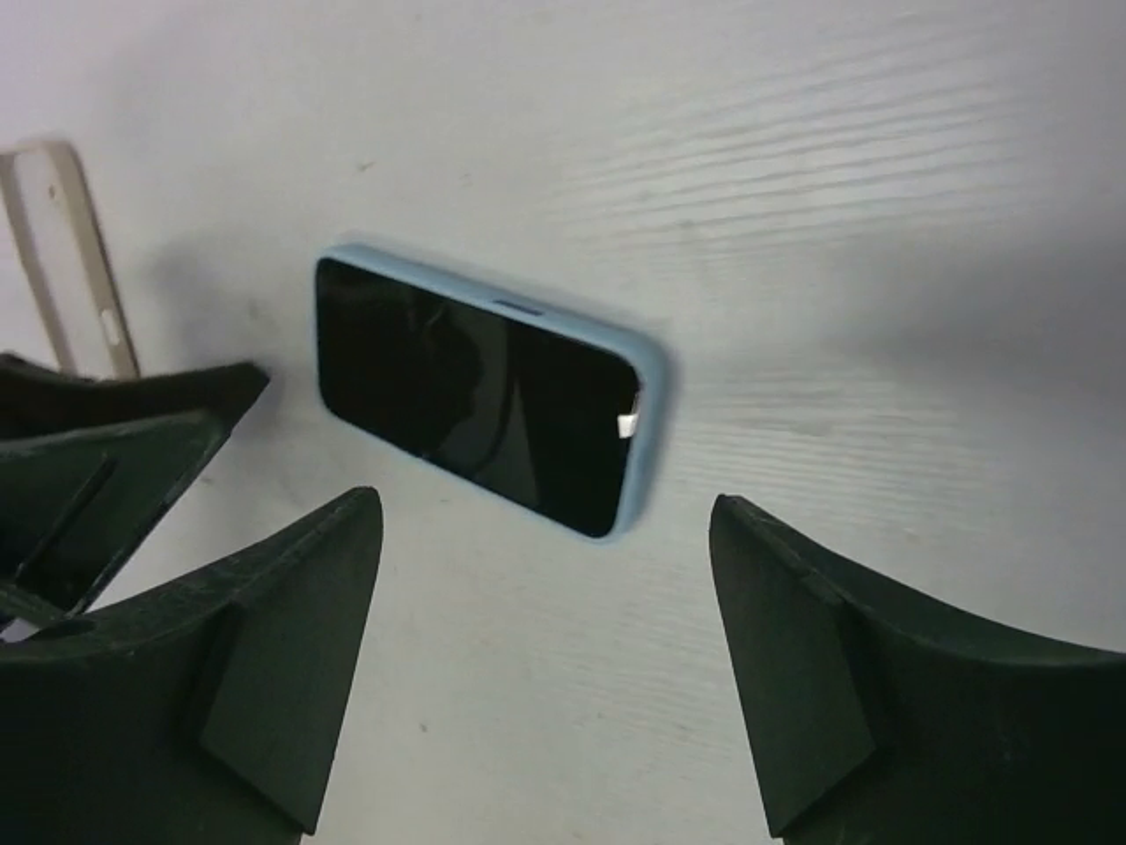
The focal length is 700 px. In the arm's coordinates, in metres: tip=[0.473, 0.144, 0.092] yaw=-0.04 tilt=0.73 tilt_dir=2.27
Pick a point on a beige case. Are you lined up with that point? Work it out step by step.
Beige case: pixel (80, 254)
Spot straight below the gripper: (686, 402)
Error right in the picture ≈ -0.361 m
Error up in the picture ≈ 0.023 m
Picture right, in the arm's axes = (cos(yaw), sin(yaw)) = (cos(-0.04), sin(-0.04)) = (0.999, -0.040)
Picture up, in the arm's axes = (-sin(yaw), cos(yaw)) = (0.040, 0.999)
Move = error right * picture right + error up * picture up = -0.361 * (0.999, -0.040) + 0.023 * (0.040, 0.999) = (-0.360, 0.037) m
Target = tip + move = (0.473, 0.144) + (-0.360, 0.037) = (0.113, 0.181) m
Length of the move = sqrt((-0.360)^2 + 0.037^2) = 0.362 m
Lined up (within 0.02 m)? 0.362 >= 0.02, so no
